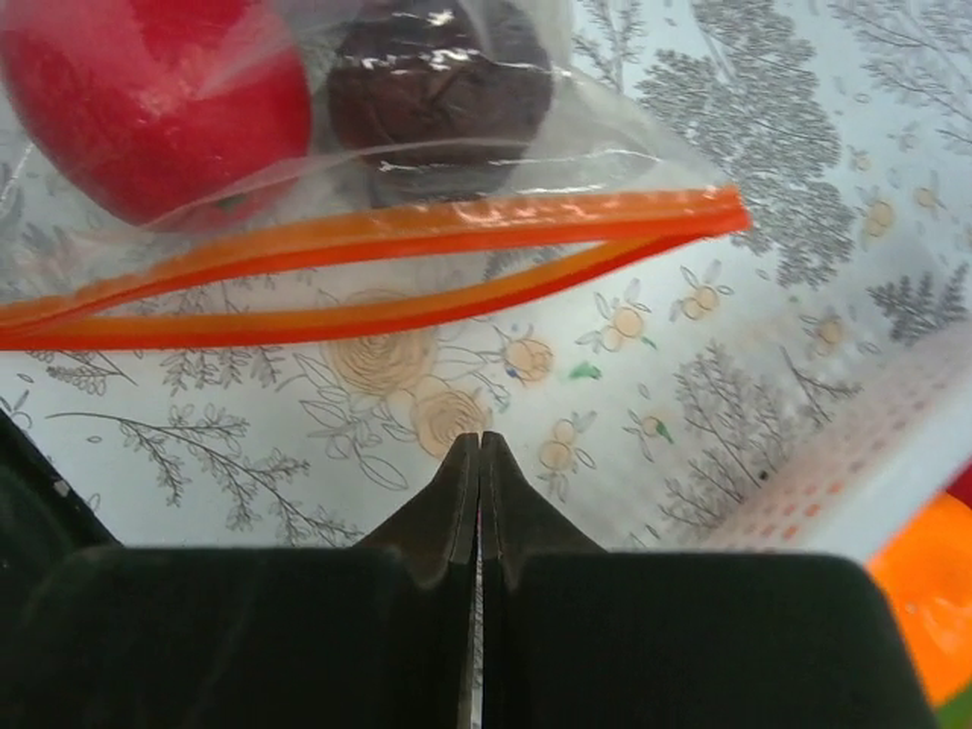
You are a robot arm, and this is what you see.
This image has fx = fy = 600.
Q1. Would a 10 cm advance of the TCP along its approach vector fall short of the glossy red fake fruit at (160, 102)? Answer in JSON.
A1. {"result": false}

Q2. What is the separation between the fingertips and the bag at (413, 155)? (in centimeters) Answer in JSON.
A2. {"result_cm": 8.9}

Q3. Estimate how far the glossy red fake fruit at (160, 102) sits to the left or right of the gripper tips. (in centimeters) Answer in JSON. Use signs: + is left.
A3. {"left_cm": 7.8}

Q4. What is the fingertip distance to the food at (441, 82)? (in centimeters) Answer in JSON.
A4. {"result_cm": 9.9}

